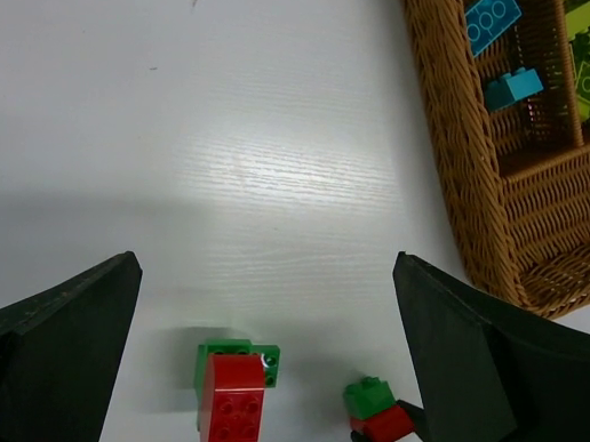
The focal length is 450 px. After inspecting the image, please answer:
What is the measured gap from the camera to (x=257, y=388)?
0.902 ft

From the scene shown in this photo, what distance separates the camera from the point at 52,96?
28.5 centimetres

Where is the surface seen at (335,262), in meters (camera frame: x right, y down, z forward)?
(0.033, 0.033, 0.368)

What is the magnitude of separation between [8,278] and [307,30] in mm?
273

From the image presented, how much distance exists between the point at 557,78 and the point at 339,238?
0.220 meters

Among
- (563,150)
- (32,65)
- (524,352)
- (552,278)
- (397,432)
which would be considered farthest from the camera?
(552,278)

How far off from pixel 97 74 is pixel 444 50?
0.246m

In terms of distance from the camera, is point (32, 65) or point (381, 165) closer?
point (32, 65)

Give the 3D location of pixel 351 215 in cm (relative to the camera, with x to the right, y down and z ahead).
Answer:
(4.6, -0.5, 36.8)

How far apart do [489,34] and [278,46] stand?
0.172m

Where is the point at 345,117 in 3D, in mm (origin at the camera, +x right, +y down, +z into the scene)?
(40, -83, 356)

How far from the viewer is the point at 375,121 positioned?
36.5cm

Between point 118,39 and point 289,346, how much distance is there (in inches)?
10.26

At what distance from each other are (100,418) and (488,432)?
9.6 centimetres

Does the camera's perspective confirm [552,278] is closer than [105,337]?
No

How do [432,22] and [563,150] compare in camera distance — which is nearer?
[432,22]

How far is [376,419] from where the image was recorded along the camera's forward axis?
0.352 m

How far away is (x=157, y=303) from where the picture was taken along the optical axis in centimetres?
32.4

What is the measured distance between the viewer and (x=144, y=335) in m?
0.324

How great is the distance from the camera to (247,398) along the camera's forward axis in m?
0.274

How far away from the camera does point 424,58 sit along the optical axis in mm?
357

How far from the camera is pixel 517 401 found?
75mm

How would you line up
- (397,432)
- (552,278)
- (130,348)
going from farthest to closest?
(552,278) > (397,432) > (130,348)
